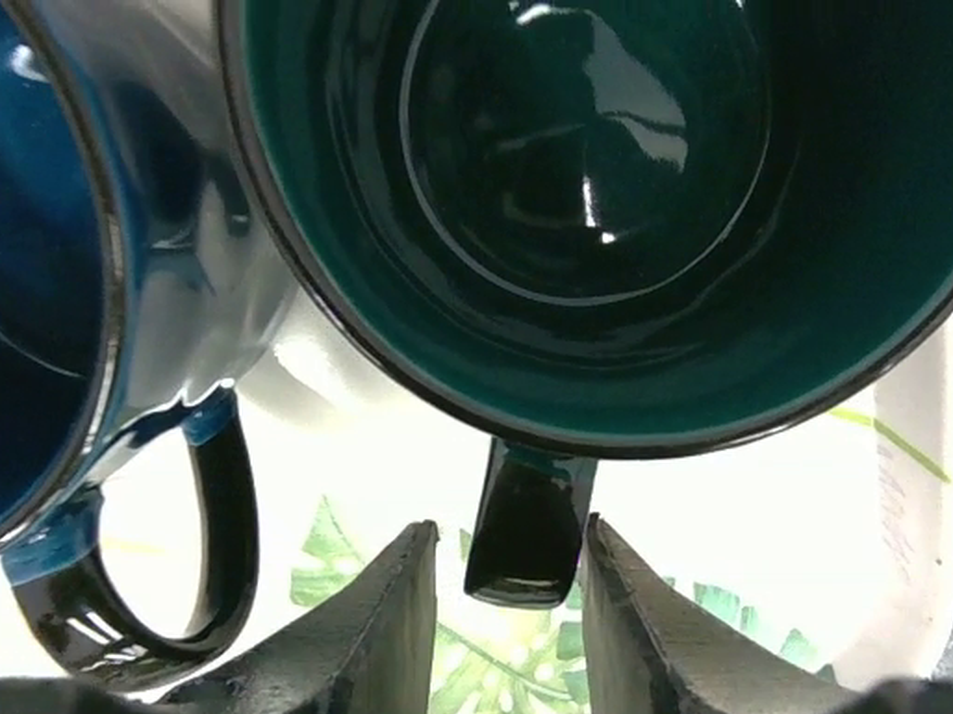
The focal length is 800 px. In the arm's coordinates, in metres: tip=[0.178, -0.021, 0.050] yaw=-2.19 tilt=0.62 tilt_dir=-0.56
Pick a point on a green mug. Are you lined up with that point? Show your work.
Green mug: pixel (638, 212)
Spot straight below the gripper: (508, 538)
Offset right in the image: about 0.023 m
Offset up in the image: about 0.058 m
Image right, in the arm's axes = (cos(yaw), sin(yaw)) = (cos(-2.19), sin(-2.19)) = (-0.580, -0.814)
Image up, in the arm's axes = (-sin(yaw), cos(yaw)) = (0.814, -0.580)
Move = offset right * image right + offset up * image up = 0.023 * (-0.580, -0.814) + 0.058 * (0.814, -0.580) = (0.034, -0.052) m
Goal = tip + move = (0.178, -0.021) + (0.034, -0.052) = (0.212, -0.073) m
Length of the move = sqrt(0.034^2 + (-0.052)^2) = 0.062 m
Lined up (within 0.02 m)? 0.062 >= 0.02, so no
